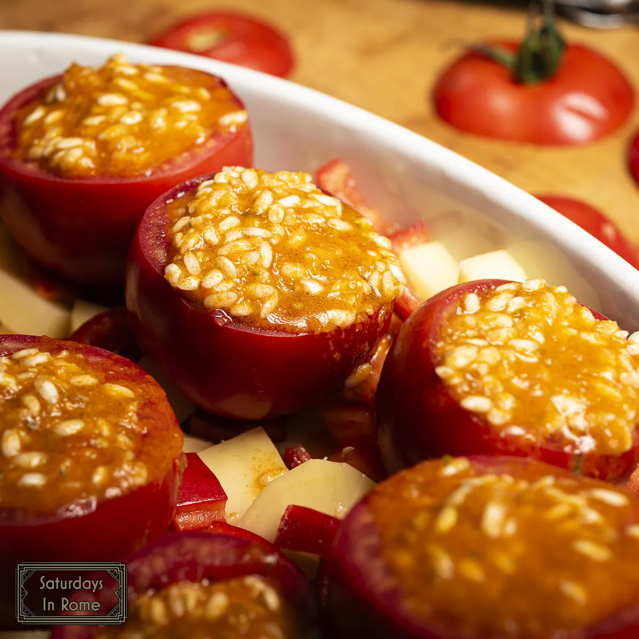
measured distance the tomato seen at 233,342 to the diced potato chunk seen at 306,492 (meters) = 0.044
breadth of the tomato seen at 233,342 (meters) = 0.062
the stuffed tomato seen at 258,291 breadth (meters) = 0.071
